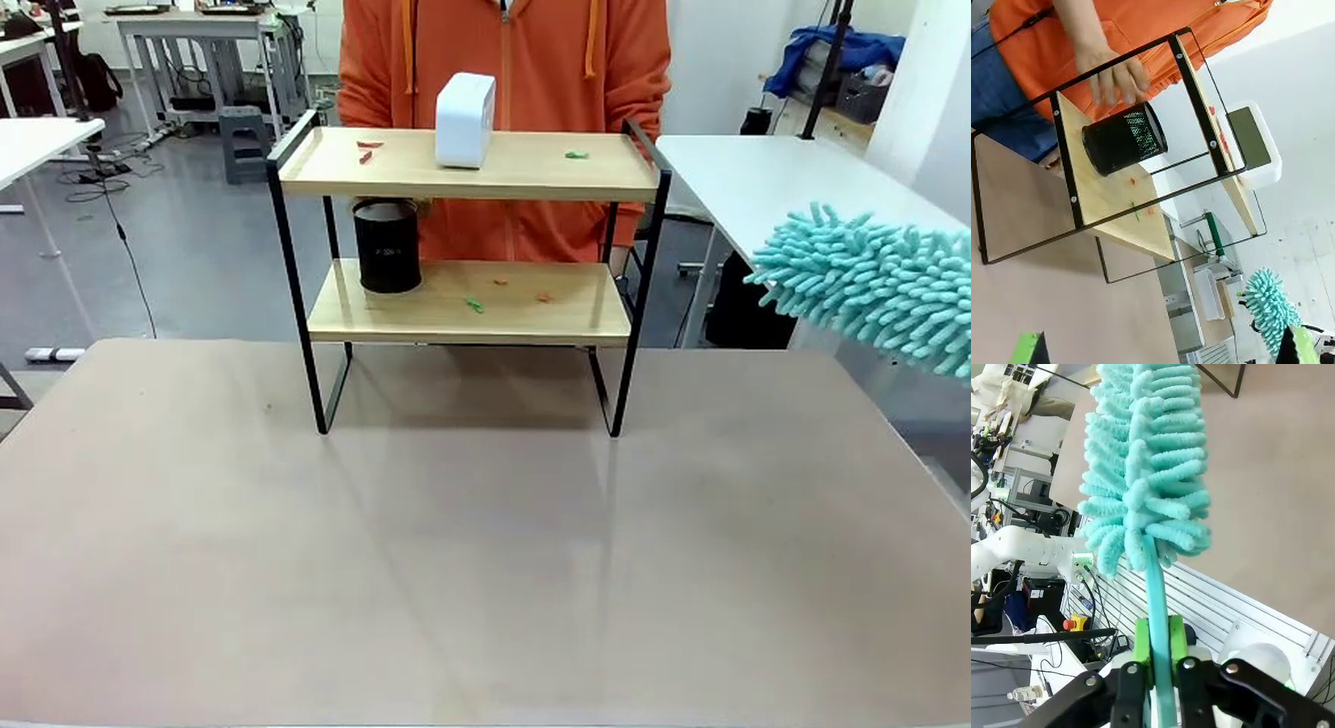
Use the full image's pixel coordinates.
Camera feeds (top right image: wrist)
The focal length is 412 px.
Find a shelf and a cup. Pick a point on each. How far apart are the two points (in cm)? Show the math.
Shelf: at (1088, 189), depth ≈ 55.7 cm
Cup: at (1123, 139), depth ≈ 60.3 cm
Gap across the image ≈ 9.5 cm
Depth gap = 60.3 - 55.7 = 4.6 cm
Distance = sqrt(gap across the image^2 + depth gap^2) = sqrt(9.5^2 + 4.6^2) = 10.6 cm
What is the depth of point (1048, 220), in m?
0.81
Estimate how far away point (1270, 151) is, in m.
0.59
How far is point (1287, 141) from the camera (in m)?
3.92
